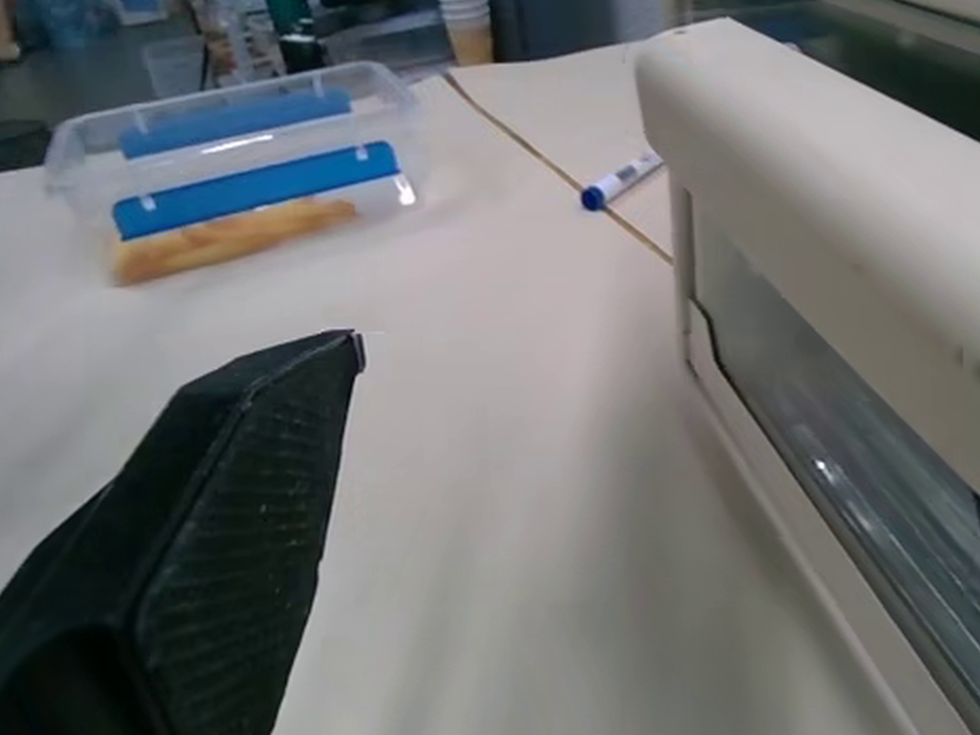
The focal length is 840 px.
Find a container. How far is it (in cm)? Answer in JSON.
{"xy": [205, 178], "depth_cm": 43.7}
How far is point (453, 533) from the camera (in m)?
0.27
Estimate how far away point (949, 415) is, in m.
0.08
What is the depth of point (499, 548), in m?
0.27
